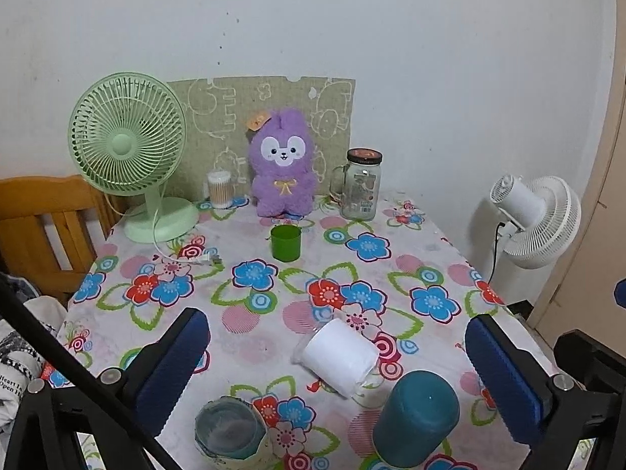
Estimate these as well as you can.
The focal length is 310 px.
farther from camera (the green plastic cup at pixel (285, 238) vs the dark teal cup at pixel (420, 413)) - the green plastic cup
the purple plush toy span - 22.2 centimetres
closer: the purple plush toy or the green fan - the green fan
